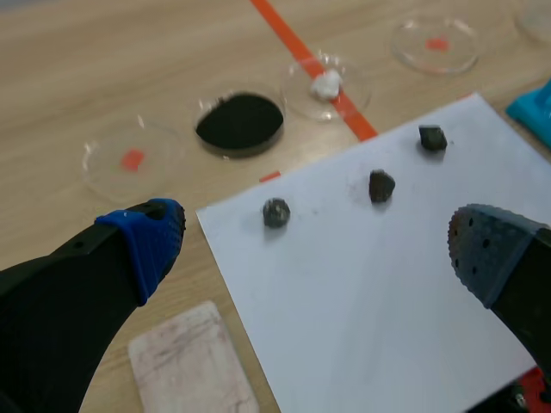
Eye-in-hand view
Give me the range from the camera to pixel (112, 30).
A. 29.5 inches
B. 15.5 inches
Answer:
B. 15.5 inches
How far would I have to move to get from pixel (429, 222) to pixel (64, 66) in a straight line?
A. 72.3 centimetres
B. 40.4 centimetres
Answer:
B. 40.4 centimetres
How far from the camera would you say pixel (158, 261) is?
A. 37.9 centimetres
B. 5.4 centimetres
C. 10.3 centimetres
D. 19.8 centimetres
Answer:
C. 10.3 centimetres
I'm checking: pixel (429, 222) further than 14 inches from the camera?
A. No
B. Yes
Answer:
A. No
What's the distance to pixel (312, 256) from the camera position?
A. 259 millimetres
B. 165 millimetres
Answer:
A. 259 millimetres
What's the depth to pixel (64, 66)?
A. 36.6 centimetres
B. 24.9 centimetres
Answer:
A. 36.6 centimetres
